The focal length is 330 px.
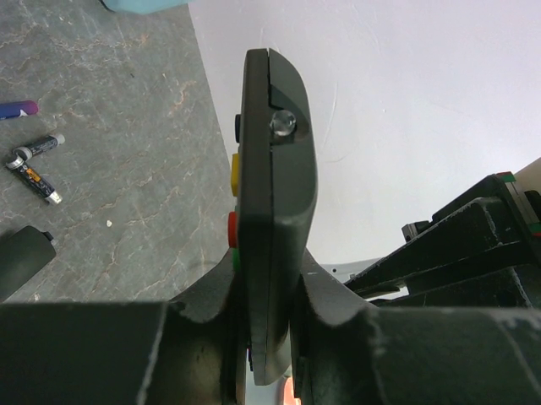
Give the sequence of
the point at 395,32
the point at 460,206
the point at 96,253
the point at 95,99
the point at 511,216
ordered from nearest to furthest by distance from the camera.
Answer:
1. the point at 511,216
2. the point at 460,206
3. the point at 96,253
4. the point at 95,99
5. the point at 395,32

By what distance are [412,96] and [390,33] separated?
5.65 inches

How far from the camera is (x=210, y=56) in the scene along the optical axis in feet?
2.428

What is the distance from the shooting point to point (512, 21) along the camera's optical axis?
0.678 meters

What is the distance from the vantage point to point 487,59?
0.698 meters

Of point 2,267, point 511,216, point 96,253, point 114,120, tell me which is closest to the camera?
point 511,216

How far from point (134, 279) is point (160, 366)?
0.331m

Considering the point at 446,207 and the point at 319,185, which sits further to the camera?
the point at 319,185

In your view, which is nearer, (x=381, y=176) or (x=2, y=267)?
(x=2, y=267)

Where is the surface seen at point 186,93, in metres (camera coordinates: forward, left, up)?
(0.579, 0.157, 0.193)

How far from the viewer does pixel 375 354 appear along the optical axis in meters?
0.029

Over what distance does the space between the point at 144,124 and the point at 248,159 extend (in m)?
0.391

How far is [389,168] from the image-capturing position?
2.519ft

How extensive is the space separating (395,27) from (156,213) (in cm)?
63.5

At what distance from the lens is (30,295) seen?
0.708 ft

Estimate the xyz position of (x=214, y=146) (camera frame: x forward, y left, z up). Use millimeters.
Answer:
(677, 126, 116)

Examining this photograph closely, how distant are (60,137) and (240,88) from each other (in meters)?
0.544

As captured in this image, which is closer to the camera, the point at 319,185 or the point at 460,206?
the point at 460,206

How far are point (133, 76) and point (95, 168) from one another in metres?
0.166

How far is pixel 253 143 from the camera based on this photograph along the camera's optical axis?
6.5 cm

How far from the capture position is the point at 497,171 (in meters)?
0.749

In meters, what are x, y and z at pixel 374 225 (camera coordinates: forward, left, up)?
(0.802, -0.240, -0.054)

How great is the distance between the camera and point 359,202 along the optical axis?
0.791 meters
